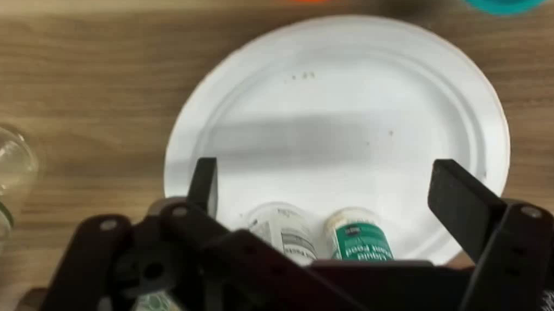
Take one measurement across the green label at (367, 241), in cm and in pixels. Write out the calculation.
Actual size ~ 3.4 cm
Edge pixels: (335, 241), (386, 241)
Size in pixels = 386 - 335 = 51 px
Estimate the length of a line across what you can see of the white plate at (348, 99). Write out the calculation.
Actual size ~ 20.2 cm
Edge pixels: (187, 102), (509, 159)
Size in pixels = sqrt((509 - 187)**2 + (159 - 102)**2) = 327 px
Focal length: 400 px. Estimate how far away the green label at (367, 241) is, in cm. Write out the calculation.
Depth = focal length * actual size / size in pixels = 400 * 3.4 / 51 = 26.7 cm
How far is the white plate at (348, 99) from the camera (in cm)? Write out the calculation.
Depth = focal length * actual size / size in pixels = 400 * 20.2 / 327 = 24.7 cm
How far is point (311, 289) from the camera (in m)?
0.077
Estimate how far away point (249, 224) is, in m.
0.286
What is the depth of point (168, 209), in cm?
11.5
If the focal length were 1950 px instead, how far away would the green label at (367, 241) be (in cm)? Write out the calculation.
Depth = focal length * actual size / size in pixels = 1950 * 3.4 / 51 = 130.0 cm
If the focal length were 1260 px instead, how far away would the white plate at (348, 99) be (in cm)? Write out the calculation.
Depth = focal length * actual size / size in pixels = 1260 * 20.2 / 327 = 77.8 cm
